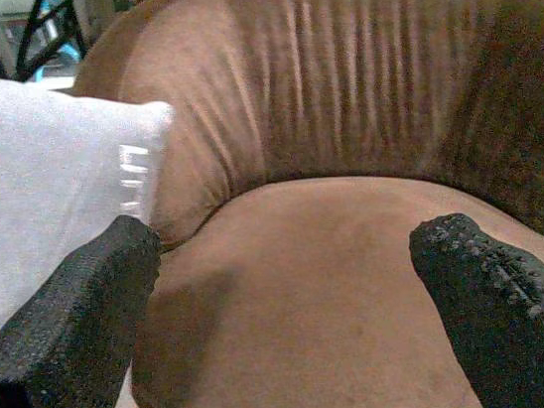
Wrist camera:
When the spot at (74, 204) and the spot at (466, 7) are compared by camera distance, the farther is the spot at (466, 7).
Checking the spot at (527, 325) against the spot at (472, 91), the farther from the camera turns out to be the spot at (472, 91).
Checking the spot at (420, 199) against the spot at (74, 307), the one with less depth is the spot at (74, 307).
